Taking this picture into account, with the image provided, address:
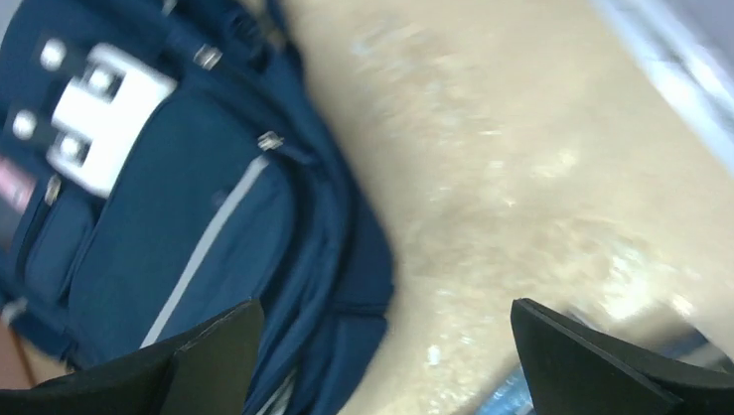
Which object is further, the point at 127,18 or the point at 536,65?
the point at 127,18

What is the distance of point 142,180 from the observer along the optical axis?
338 mm

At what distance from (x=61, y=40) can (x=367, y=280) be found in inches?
11.98

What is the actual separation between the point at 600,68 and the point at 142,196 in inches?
13.84

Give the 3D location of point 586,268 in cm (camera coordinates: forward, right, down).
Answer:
(30.0, 15.8, 4.4)

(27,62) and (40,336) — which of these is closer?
(27,62)

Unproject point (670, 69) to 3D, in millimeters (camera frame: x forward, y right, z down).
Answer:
(278, 208, -95)

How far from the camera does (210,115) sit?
0.33 metres

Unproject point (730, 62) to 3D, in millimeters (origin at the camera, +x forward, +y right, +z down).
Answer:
(272, 247, -99)

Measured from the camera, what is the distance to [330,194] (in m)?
0.30

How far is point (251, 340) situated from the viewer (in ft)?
0.45

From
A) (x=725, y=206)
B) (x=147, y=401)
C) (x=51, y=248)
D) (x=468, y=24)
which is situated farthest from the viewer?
(x=51, y=248)

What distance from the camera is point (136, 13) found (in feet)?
1.16

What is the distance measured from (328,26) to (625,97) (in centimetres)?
23.8

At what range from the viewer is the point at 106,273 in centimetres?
36.0

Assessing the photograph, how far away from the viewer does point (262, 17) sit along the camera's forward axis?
1.211 ft

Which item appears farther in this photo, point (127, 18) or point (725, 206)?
point (127, 18)

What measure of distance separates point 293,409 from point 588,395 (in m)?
0.27

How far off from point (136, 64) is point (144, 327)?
20.4cm

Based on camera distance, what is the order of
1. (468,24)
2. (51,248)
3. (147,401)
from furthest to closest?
(51,248) → (468,24) → (147,401)

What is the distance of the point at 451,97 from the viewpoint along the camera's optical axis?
1.079 ft

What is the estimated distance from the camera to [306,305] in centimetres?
30.2

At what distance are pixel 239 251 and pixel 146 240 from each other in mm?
83
